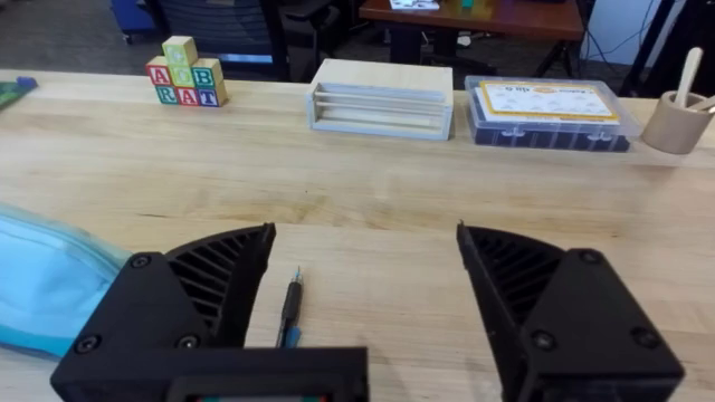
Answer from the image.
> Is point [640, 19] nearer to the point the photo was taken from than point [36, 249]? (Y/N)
N
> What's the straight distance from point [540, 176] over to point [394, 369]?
about 0.292 m
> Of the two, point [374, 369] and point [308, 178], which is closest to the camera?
point [374, 369]
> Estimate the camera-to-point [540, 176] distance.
about 0.471 m
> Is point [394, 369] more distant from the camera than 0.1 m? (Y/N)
Y
